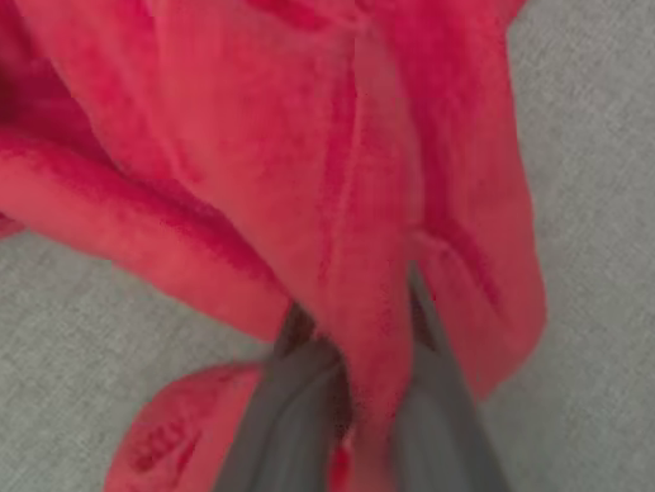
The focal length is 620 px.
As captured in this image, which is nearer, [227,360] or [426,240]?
[426,240]

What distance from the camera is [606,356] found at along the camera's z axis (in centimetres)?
15.7

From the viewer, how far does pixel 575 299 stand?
0.520 feet

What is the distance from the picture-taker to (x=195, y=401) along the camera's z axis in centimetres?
14.6

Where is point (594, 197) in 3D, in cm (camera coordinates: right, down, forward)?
(7.2, -1.3, 16.2)

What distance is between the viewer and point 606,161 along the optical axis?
0.536 ft

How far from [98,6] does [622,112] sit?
134 mm

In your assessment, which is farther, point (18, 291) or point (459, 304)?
point (18, 291)

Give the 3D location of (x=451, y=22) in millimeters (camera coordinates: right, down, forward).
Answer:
(29, -52, 140)

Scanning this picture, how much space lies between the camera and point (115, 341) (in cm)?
16.0

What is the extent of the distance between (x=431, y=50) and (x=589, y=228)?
0.07 m

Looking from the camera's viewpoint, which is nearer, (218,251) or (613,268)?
(218,251)

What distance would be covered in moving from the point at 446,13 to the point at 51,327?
123 mm

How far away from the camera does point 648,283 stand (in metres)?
0.16

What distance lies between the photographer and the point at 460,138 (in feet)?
0.46

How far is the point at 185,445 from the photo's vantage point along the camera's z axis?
0.14 meters

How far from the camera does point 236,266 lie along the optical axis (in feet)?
0.42

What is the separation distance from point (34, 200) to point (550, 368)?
12.7 centimetres

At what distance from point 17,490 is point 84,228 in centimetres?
7.0

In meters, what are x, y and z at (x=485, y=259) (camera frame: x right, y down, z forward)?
(0.036, 0.003, 0.140)

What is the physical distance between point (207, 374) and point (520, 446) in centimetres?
8.0
